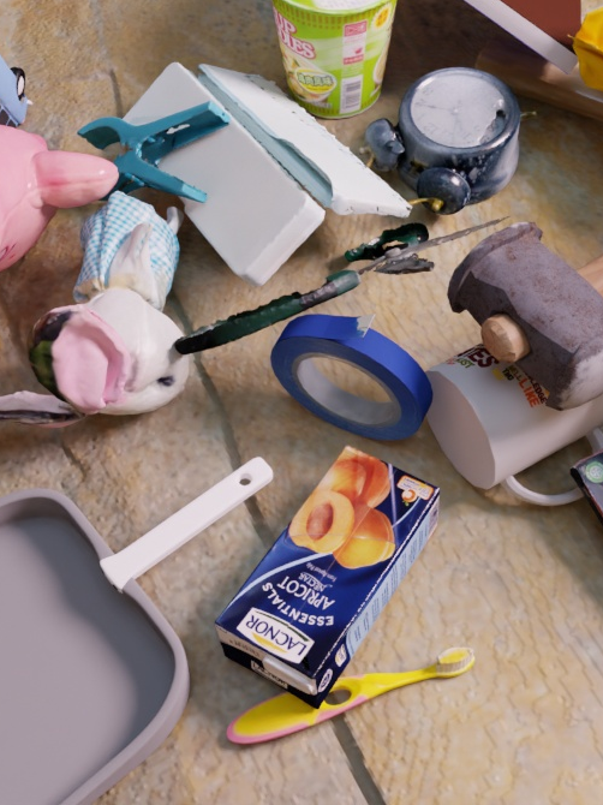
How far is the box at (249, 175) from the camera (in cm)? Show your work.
Edges: (123, 117), (408, 215)
True size ≈ 20.0 cm
Apparent size = √((408 - 123)² + (215 - 117)²) = 301 px
Focal length ≈ 1100 px
Depth = focal length × true size / apparent size = 1100 × 20.0 / 301 = 73.1 cm
